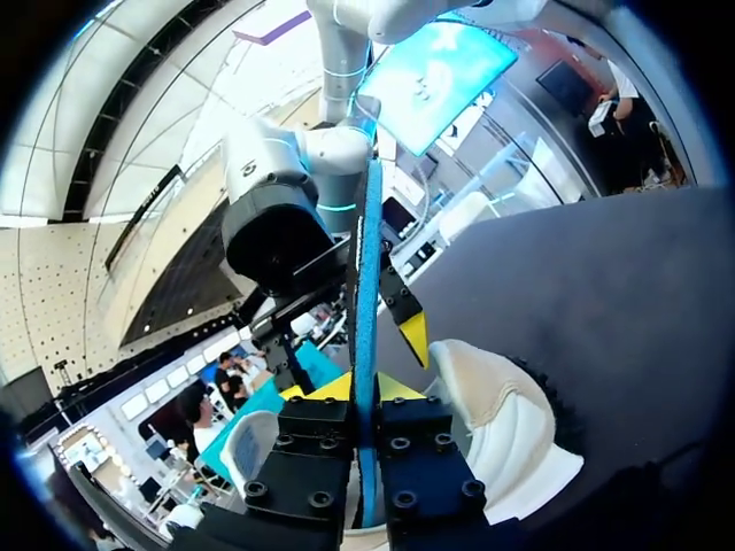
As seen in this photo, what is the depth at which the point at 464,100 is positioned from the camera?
3.508ft

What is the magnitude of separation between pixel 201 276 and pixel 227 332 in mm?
2025

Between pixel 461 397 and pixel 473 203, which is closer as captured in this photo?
pixel 461 397

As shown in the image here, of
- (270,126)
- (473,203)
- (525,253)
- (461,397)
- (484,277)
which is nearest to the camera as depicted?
(461,397)

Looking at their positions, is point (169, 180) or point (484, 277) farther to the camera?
point (169, 180)

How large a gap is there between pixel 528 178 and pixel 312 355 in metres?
1.993

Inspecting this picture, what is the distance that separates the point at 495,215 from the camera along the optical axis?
1.376 m

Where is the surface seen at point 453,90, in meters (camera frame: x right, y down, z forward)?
(0.530, -1.157, 1.059)

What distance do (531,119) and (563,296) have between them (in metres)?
1.707

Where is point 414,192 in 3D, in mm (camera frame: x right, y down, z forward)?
(1279, -2342, 6014)

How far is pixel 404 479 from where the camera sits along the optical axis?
5.0cm

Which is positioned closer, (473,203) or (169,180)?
(473,203)

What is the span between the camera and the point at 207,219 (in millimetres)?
5255

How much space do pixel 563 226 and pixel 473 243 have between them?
1.185 feet

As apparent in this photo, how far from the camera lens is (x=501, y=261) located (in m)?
0.406

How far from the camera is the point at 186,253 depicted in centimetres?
531.3

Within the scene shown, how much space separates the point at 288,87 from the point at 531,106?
553.9 centimetres

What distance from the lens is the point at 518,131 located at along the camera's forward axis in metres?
1.807

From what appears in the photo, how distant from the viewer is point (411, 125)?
130.2 centimetres

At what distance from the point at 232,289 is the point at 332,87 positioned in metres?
7.753

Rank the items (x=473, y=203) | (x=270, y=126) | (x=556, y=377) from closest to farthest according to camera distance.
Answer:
(x=556, y=377) → (x=270, y=126) → (x=473, y=203)

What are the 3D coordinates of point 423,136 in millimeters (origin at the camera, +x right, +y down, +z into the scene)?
(366, -920, 1312)

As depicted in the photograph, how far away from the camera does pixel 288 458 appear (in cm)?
5.8
